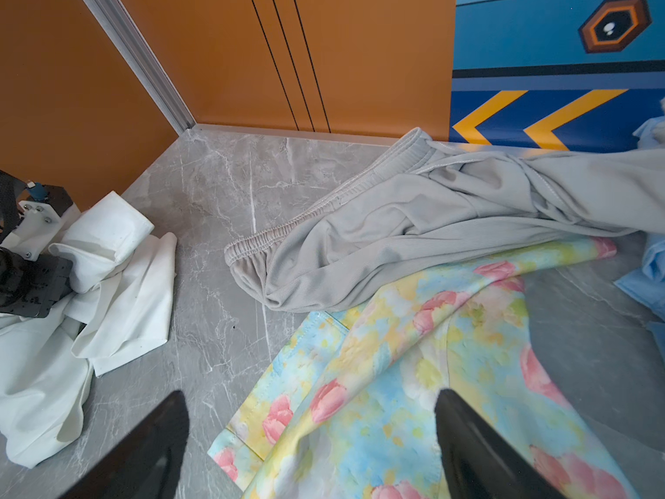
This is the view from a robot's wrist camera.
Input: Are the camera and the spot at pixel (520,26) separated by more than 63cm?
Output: no
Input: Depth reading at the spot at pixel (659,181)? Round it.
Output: 20cm
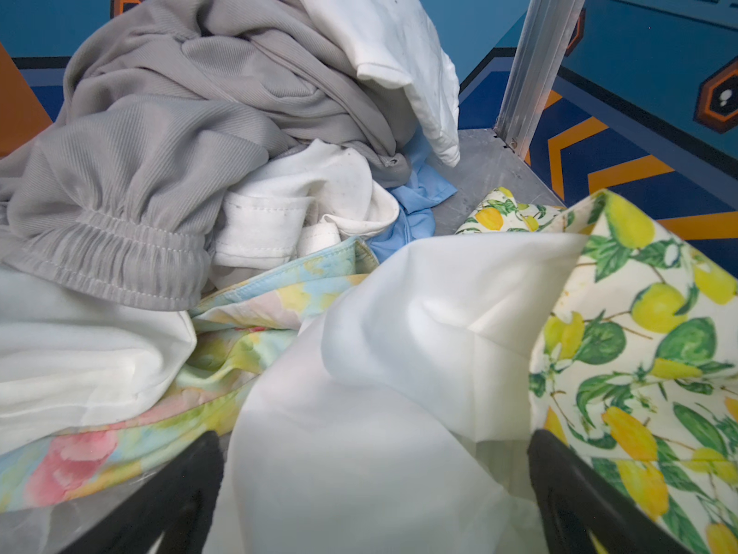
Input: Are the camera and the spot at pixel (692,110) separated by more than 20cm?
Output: yes
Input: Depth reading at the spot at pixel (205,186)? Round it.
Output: 13cm
